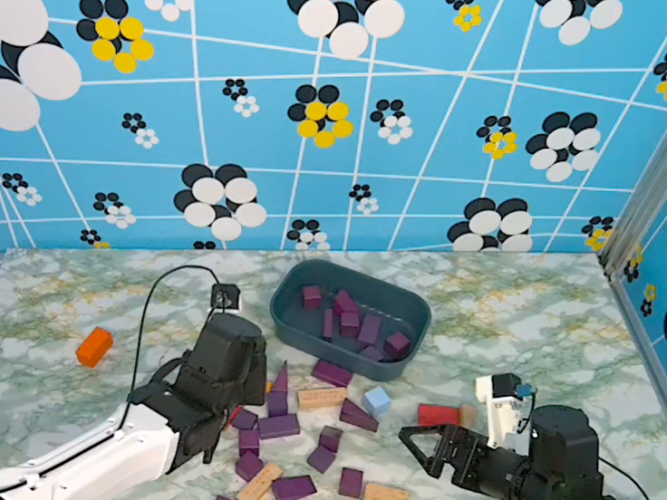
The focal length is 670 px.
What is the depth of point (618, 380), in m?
1.058
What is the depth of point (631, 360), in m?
1.087
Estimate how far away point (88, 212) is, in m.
1.197
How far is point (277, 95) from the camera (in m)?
1.024
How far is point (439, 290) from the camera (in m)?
1.181
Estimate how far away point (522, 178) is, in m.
1.138
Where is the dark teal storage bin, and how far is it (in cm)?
(371, 328), 110.9 cm
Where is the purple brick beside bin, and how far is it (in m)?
(321, 370), 1.060 m
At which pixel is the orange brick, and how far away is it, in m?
(91, 350), 1.069 m
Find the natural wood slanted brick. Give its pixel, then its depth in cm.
(256, 490), 93.4 cm
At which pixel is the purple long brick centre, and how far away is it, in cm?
(291, 488), 94.3 cm
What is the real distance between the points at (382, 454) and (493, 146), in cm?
53.3
